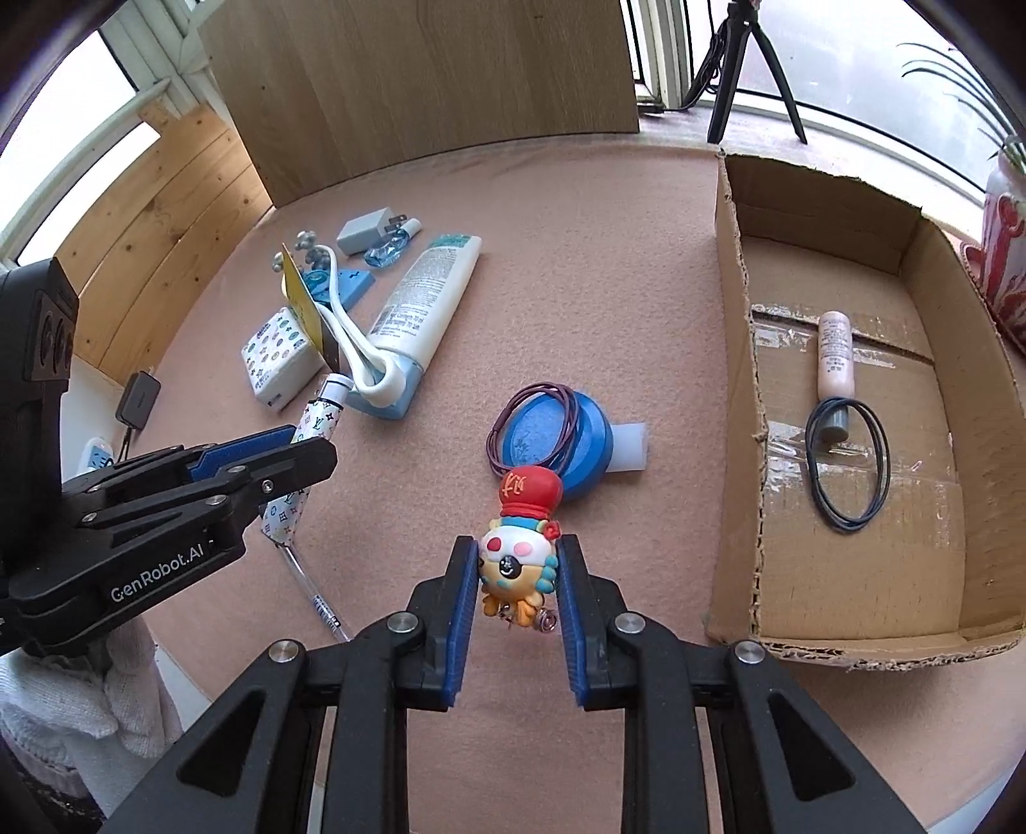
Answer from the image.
I'd like to know the width of the little figurine. [mm]
22

At what distance from the camera does the cardboard box at [807, 609] appear (mm)?
120

Is the blue cap at [532, 430] nearer the camera than the little figurine, or is it the reverse?
little figurine

The little figurine length (mm)?
49

